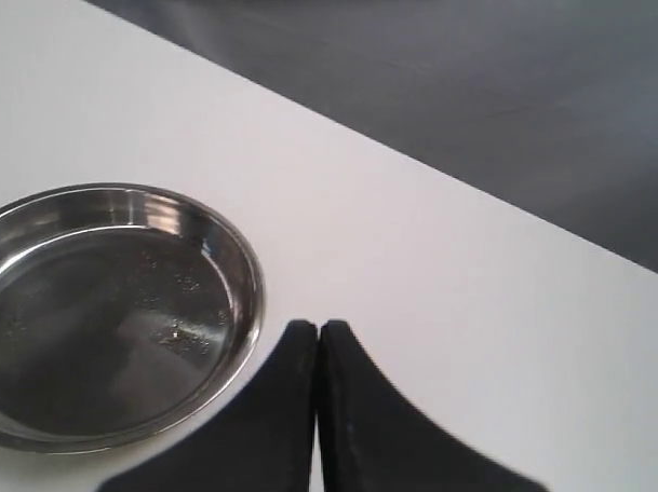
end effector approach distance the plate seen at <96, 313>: 0.265 m.
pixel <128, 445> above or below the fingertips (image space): Below.
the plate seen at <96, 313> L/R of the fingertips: Left.
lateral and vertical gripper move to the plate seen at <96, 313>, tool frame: Left 0.163 m, down 0.124 m.
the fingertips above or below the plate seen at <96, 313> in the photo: Below.
